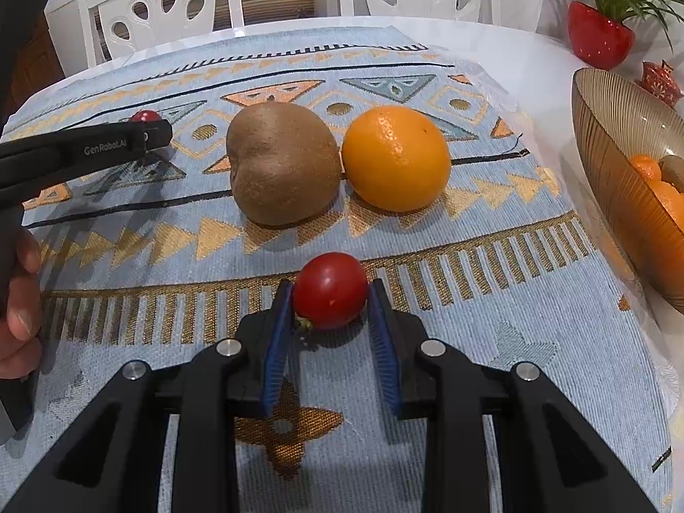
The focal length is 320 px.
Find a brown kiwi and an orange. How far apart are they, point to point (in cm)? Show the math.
Brown kiwi: pixel (283, 164), depth ≈ 13.2 cm
Orange: pixel (397, 159), depth ≈ 14.0 cm
Gap across the image ≈ 5.0 cm
Depth gap = 14.0 − 13.2 = 0.8 cm
Straight-line distance = √(gap across the image² + depth gap²) = √(5.0² + 0.8²) = 5.1 cm
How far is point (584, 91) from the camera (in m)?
0.19
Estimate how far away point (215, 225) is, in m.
0.16
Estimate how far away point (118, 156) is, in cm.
11.6
